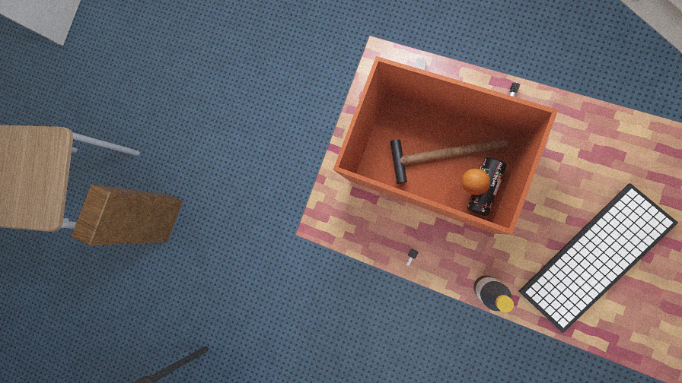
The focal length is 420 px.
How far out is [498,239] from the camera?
1023mm

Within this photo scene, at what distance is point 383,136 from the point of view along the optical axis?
1.095m

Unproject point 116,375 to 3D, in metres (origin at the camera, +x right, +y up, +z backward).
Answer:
(-1.127, -0.924, -2.108)

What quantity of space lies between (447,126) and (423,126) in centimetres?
6.1

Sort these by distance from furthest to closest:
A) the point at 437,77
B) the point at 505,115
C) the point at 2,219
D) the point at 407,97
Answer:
the point at 2,219
the point at 407,97
the point at 505,115
the point at 437,77

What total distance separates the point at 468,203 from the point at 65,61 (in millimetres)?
2385

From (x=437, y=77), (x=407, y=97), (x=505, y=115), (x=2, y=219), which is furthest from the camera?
(x=2, y=219)

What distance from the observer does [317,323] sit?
194.5cm

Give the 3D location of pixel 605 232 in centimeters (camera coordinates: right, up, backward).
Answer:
(61.1, -9.4, -96.8)

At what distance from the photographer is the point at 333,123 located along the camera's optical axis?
2.017m

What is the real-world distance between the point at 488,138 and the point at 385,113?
266 millimetres

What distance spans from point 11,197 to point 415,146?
1736mm

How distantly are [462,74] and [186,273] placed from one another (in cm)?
164.3

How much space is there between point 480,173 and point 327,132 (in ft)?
3.822

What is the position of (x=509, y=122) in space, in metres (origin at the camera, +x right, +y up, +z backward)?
(0.390, 0.159, -0.970)

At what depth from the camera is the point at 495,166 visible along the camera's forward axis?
3.235 feet

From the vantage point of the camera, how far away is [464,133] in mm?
1058

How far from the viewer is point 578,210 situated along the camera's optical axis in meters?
0.996

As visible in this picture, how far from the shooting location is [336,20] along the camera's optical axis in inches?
81.11

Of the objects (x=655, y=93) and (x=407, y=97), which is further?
(x=655, y=93)

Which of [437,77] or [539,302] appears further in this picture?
[539,302]

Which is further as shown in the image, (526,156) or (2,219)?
(2,219)

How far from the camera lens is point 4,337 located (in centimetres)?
224.9
